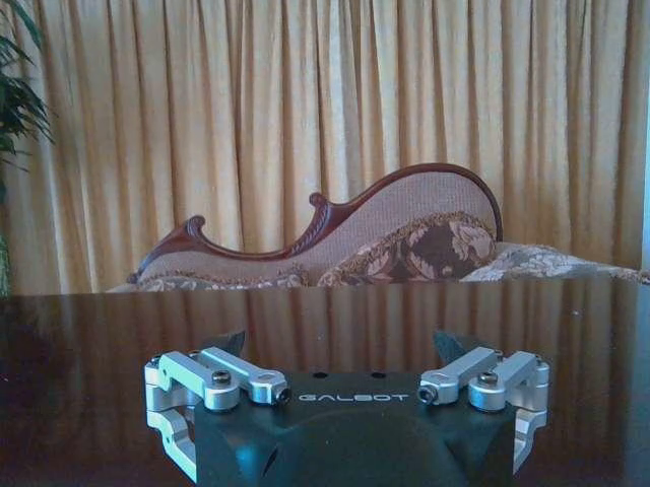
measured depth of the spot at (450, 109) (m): 2.3
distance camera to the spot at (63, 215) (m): 2.4
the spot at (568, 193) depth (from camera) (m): 2.2
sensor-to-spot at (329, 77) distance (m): 2.2
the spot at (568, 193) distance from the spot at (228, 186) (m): 1.9
